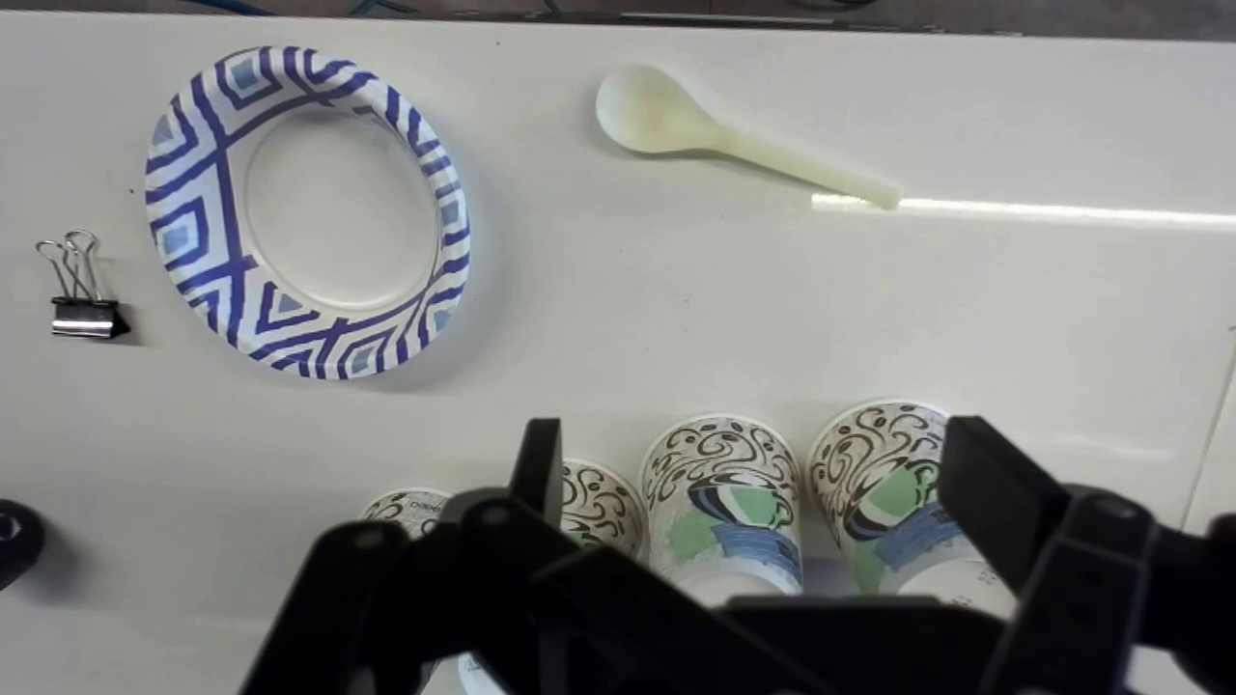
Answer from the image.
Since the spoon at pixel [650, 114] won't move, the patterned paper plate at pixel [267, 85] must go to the right in the image to meet it.
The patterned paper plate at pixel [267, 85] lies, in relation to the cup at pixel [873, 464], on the left side of it in the image.
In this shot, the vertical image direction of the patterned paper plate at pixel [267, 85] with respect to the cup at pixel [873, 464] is up.
